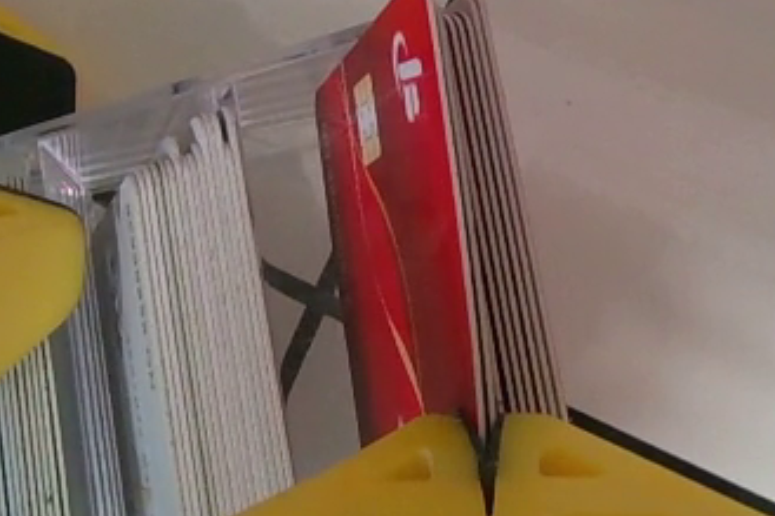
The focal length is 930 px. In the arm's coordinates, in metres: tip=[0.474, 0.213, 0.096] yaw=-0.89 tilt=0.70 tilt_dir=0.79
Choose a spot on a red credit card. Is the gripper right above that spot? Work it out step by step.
Red credit card: at (385, 121)
Where the gripper would land: (530, 415)
Offset right in the image ≈ -0.014 m
Offset up in the image ≈ 0.041 m
Image right, in the arm's axes = (cos(yaw), sin(yaw)) = (cos(-0.89), sin(-0.89)) = (0.629, -0.777)
Image up, in the arm's axes = (-sin(yaw), cos(yaw)) = (0.777, 0.629)
Move = offset right × image right + offset up × image up = -0.014 × (0.629, -0.777) + 0.041 × (0.777, 0.629) = (0.023, 0.037) m
Goal = tip + move = (0.474, 0.213) + (0.023, 0.037) = (0.497, 0.250) m
Distance to move = √(0.023² + 0.037²) = 0.044 m
Lined up (within 0.02 m)? 0.044 ≥ 0.02, so no
